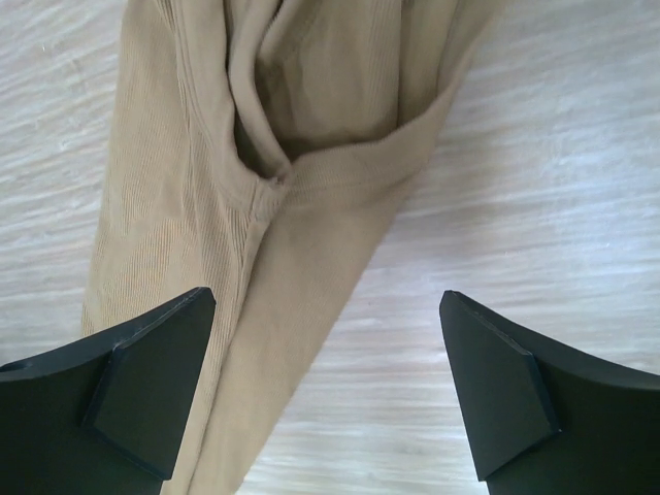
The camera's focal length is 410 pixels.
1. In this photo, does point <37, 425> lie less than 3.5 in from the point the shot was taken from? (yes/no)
Yes.
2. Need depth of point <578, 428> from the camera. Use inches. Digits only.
2.6
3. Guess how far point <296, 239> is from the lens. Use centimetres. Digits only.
21.8
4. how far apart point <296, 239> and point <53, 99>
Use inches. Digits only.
6.8
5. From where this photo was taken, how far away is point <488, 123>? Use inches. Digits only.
6.7
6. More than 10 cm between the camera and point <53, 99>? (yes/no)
Yes.
